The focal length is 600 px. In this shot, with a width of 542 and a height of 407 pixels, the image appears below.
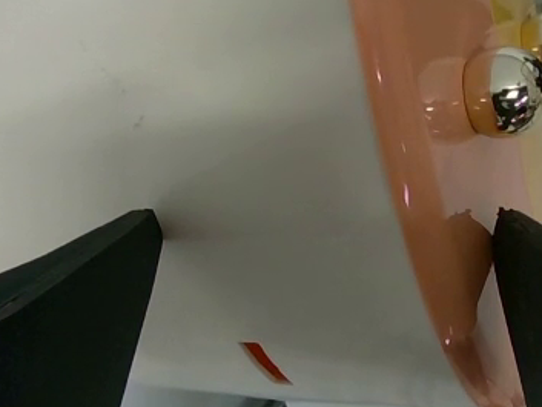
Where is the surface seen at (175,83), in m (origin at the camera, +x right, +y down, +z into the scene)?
(-0.020, -0.026, 0.132)

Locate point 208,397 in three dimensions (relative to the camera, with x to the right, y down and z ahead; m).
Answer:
(-0.057, 0.182, 0.599)

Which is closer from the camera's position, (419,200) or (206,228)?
(419,200)

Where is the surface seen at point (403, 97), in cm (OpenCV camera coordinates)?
(2.5, -2.0, 11.0)

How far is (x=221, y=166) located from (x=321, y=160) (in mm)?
24

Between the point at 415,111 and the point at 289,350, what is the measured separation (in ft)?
0.229

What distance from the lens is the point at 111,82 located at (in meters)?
0.142

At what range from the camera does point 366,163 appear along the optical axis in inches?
4.52

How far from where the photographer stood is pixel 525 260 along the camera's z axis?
11.7 centimetres

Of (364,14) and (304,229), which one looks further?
(304,229)

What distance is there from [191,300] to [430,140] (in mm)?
74

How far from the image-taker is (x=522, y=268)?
0.394 feet

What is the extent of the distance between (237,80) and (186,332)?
2.83 inches

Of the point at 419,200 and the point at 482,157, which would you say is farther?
the point at 482,157

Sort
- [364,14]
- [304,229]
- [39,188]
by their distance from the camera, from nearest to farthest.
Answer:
[364,14] < [304,229] < [39,188]

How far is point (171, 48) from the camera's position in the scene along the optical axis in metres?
0.131

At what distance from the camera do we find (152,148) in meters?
0.140

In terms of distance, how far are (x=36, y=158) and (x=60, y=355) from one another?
0.068 m

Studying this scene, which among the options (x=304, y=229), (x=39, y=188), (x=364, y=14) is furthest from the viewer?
(x=39, y=188)

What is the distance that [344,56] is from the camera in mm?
111

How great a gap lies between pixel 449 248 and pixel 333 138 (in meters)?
0.033

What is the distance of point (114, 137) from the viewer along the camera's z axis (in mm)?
145

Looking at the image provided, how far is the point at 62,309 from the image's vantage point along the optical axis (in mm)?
107
